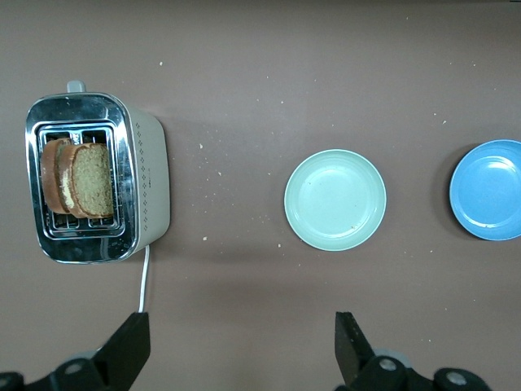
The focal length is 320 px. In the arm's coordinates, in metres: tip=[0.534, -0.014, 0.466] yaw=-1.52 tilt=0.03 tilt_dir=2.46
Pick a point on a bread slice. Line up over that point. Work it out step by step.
Bread slice: at (84, 162)
Spot straight below the gripper: (262, 204)
Offset right in the image ~ -0.236 m
Offset up in the image ~ 0.089 m
Image right, in the arm's axes = (cos(yaw), sin(yaw)) = (cos(-1.52), sin(-1.52)) = (0.051, -0.999)
Image up, in the arm's axes = (-sin(yaw), cos(yaw)) = (0.999, 0.051)
Move = offset right * image right + offset up * image up = -0.236 * (0.051, -0.999) + 0.089 * (0.999, 0.051) = (0.077, 0.240) m
Goal = tip + move = (0.534, -0.014) + (0.077, 0.240) = (0.611, 0.226) m
Length of the move = sqrt(0.077**2 + 0.240**2) = 0.252 m
Lined up before the move (within 0.02 m)? 0.252 >= 0.02, so no
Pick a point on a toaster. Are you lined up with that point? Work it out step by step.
Toaster: at (82, 116)
Spot straight below the gripper: (262, 204)
Offset right in the image ~ -0.246 m
Offset up in the image ~ 0.155 m
Image right, in the arm's axes = (cos(yaw), sin(yaw)) = (cos(-1.52), sin(-1.52)) = (0.051, -0.999)
Image up, in the arm's axes = (-sin(yaw), cos(yaw)) = (0.999, 0.051)
Move = offset right * image right + offset up * image up = -0.246 * (0.051, -0.999) + 0.155 * (0.999, 0.051) = (0.142, 0.254) m
Goal = tip + move = (0.534, -0.014) + (0.142, 0.254) = (0.676, 0.240) m
Length of the move = sqrt(0.142**2 + 0.254**2) = 0.291 m
Lined up (within 0.02 m)? 0.291 >= 0.02, so no
